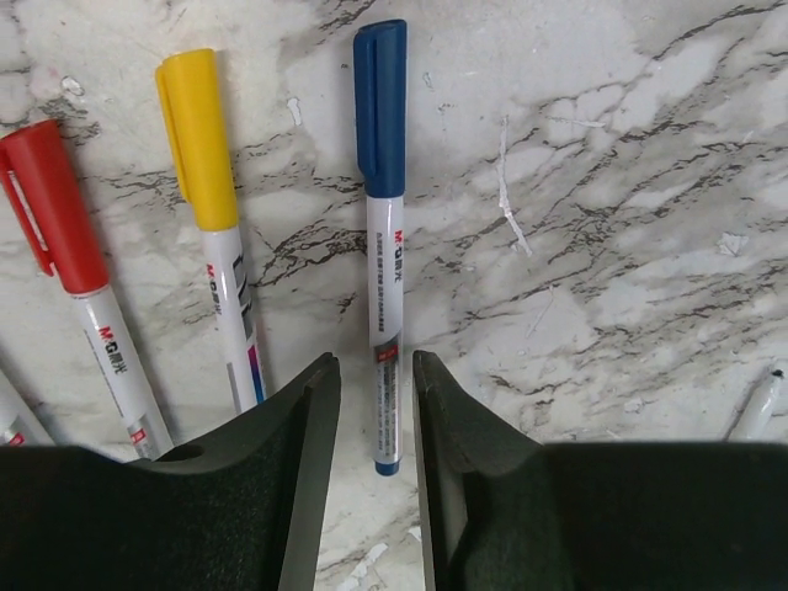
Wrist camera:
Query: Is the blue cap seen at 382,42 within 0.04 m of the gripper's line of approach? True or false?
Result: False
Query: quick check: the slim white pen seen at 37,166 left or right of the tool tip
Result: Left
